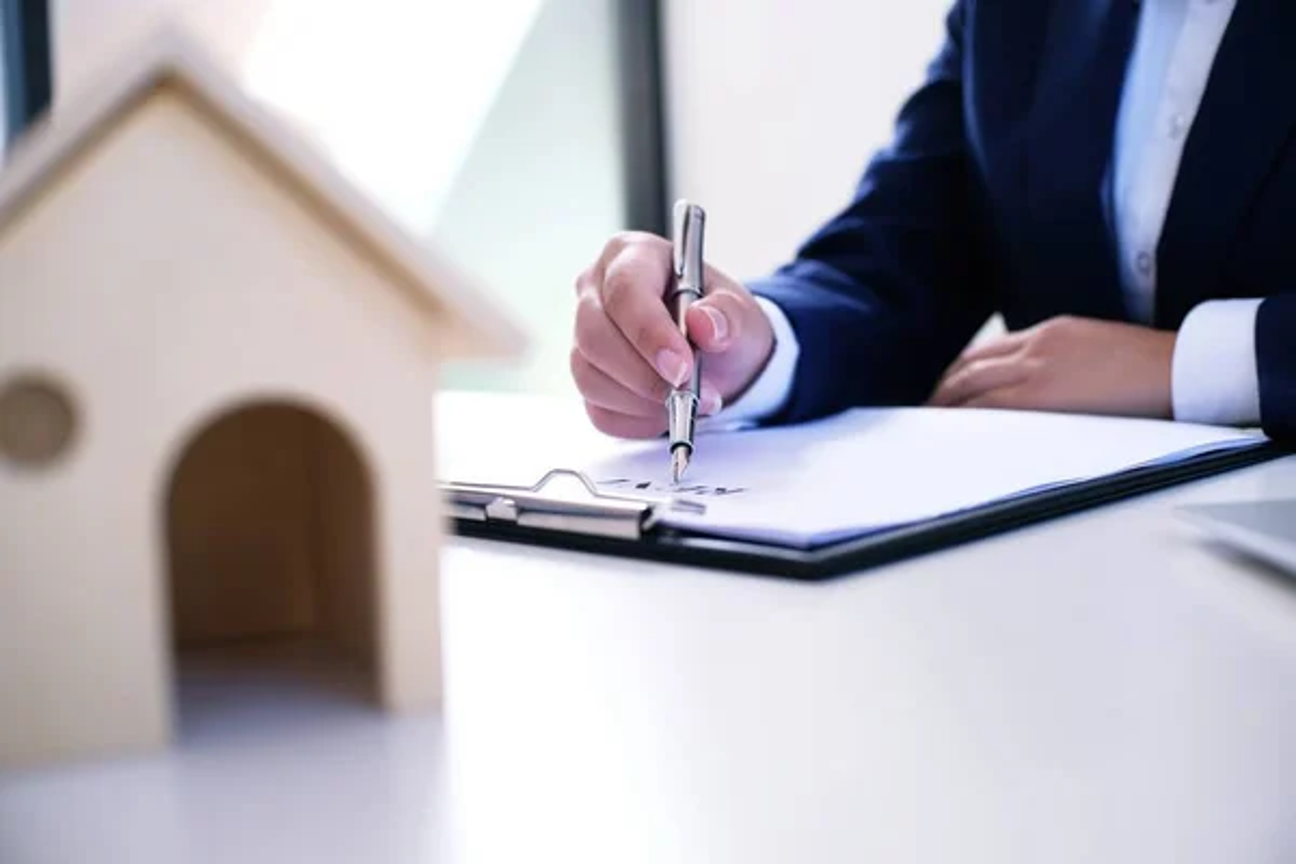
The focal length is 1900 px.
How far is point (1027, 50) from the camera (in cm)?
111.1
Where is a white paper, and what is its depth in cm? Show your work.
Pixel: (895, 467)
Edges: (603, 487), (1258, 435)
Size in pixels = sqrt((1258 - 603)**2 + (487 - 435)**2) = 657 px
Real size ~ 25.9 cm
Distance = focal length * real size / size in pixels = 1900 * 25.9 / 657 = 74.9 cm
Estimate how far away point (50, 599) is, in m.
0.49
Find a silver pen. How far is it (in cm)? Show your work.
Pixel: (679, 309)
Edges: (677, 482), (687, 201)
Size in pixels = sqrt((687 - 677)**2 + (482 - 201)**2) = 281 px
Real size ~ 12.8 cm
Distance = focal length * real size / size in pixels = 1900 * 12.8 / 281 = 86.5 cm
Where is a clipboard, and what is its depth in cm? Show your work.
Pixel: (759, 558)
Edges: (461, 532), (1284, 454)
Size in pixels = sqrt((1284 - 461)**2 + (532 - 454)**2) = 827 px
Real size ~ 28.8 cm
Distance = focal length * real size / size in pixels = 1900 * 28.8 / 827 = 66.2 cm
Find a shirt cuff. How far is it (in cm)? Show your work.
Pixel: (1217, 366)
Edges: (1212, 424), (1223, 301)
Size in pixels = sqrt((1223 - 1212)**2 + (424 - 301)**2) = 123 px
Real size ~ 5.9 cm
Distance = focal length * real size / size in pixels = 1900 * 5.9 / 123 = 91.1 cm
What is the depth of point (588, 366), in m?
0.87
